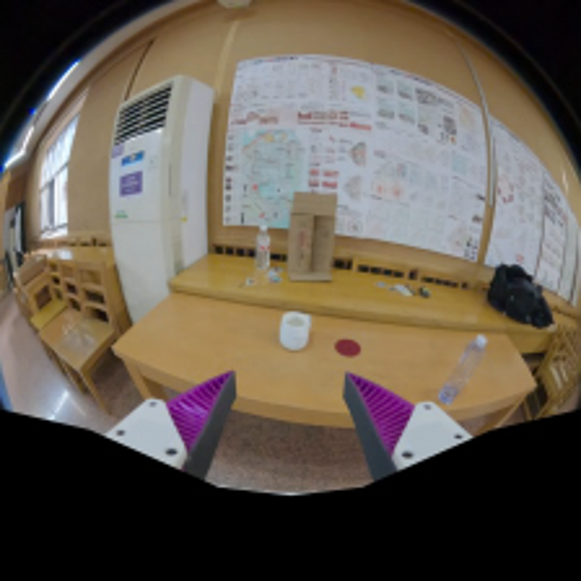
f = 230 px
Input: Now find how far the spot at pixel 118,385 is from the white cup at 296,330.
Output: 57.8 inches
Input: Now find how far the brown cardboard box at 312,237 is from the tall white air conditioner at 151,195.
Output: 32.8 inches
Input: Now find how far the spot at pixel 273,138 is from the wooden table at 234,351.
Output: 43.4 inches
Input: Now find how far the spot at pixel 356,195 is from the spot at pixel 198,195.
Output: 34.4 inches
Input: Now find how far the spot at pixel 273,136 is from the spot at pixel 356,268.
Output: 35.4 inches
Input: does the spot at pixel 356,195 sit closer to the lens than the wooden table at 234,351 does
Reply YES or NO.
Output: NO
